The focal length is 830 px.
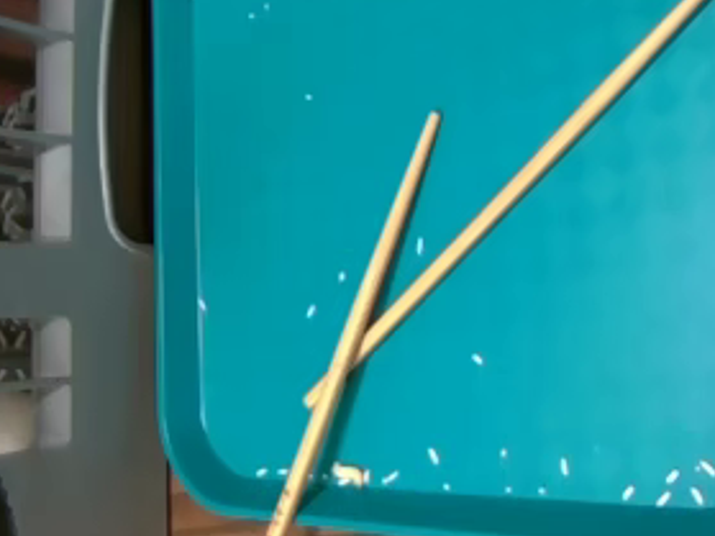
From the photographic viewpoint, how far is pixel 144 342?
430 mm

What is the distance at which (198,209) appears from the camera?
424mm

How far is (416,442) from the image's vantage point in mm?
338

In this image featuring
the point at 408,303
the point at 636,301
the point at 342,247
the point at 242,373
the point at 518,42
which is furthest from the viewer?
the point at 242,373

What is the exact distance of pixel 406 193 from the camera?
0.339 m

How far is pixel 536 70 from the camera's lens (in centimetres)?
30.9

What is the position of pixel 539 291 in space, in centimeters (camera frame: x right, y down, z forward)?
(6.8, 0.8, 30.6)

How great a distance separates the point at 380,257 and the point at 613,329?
10.1 centimetres

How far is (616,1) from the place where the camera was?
0.290 meters

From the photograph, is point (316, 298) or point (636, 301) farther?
point (316, 298)

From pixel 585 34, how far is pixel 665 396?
0.131m

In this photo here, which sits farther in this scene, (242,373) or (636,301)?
(242,373)

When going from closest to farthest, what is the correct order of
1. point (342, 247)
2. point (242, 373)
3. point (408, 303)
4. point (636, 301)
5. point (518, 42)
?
point (636, 301)
point (518, 42)
point (408, 303)
point (342, 247)
point (242, 373)

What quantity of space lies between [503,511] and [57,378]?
0.704 ft

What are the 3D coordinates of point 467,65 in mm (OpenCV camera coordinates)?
(44, -81, 328)

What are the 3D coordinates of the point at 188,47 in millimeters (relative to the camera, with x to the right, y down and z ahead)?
(-87, -115, 433)

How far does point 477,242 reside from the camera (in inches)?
12.70

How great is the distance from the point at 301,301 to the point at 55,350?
12.0cm

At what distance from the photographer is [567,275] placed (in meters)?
0.299

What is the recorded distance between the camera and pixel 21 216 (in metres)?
0.407

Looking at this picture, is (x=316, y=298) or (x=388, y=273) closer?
(x=388, y=273)

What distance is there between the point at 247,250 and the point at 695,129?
0.703 feet

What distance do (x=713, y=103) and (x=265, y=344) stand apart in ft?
0.729
